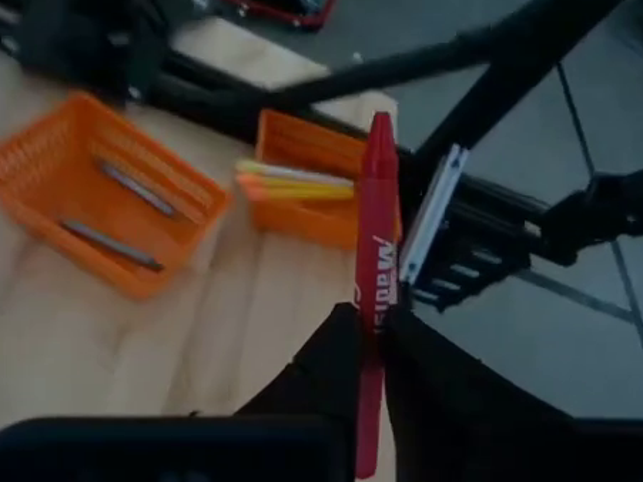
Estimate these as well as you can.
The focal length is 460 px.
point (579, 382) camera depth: 1.80 metres.
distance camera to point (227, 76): 0.53 metres.
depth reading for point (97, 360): 0.34 metres.
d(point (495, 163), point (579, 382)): 1.14 metres.
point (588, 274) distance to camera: 2.21 metres.
